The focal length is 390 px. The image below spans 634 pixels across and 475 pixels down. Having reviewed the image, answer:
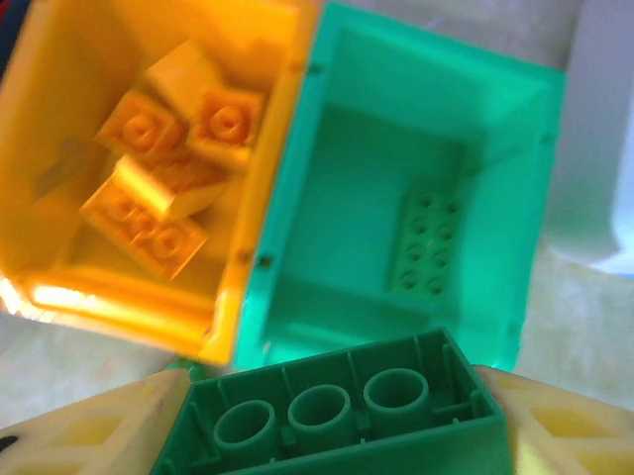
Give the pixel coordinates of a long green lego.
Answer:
[337,416]

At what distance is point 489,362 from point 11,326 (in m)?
0.27

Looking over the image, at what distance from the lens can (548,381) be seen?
9.73 inches

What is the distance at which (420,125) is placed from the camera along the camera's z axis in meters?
0.24

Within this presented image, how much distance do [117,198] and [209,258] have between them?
61 millimetres

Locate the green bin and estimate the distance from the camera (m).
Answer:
(367, 167), 0.248 m

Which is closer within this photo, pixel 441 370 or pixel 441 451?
pixel 441 451

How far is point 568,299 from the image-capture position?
0.25 m

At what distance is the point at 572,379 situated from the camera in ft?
0.81

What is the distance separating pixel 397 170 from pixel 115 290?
18.0 centimetres

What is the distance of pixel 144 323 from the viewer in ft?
0.63

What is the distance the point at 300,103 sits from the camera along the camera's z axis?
0.17 m

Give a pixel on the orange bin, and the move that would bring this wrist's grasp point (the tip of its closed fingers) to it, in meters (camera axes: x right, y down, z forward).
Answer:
(59, 119), offset (-0.129, -0.095, 0.094)

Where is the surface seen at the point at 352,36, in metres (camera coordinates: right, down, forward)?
(0.015, -0.094, 0.178)

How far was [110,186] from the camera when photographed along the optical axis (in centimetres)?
21.3

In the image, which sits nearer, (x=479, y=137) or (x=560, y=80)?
(x=560, y=80)

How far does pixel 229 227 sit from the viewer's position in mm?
237

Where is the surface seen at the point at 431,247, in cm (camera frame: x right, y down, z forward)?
(6.5, 0.6, 22.6)

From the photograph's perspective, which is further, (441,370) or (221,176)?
(221,176)

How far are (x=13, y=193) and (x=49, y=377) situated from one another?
4.65 inches
